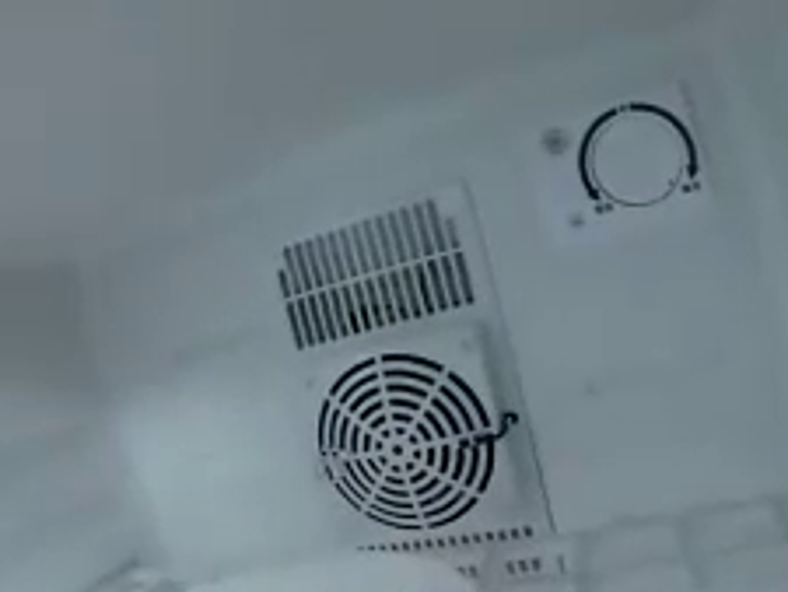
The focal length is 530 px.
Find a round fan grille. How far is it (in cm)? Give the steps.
Pixel: (411, 439)
Endpoints: (322, 399), (488, 482)
Size in the image = √((488 − 322)² + (482 − 399)²) = 186 px
Physical size ≈ 8.1 cm
Distance from the camera = focal length × physical size ÷ size in the image = 530 × 8.1 ÷ 186 = 23.1 cm
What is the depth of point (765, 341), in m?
0.187
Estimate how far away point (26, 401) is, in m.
0.226
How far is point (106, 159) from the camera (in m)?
0.164
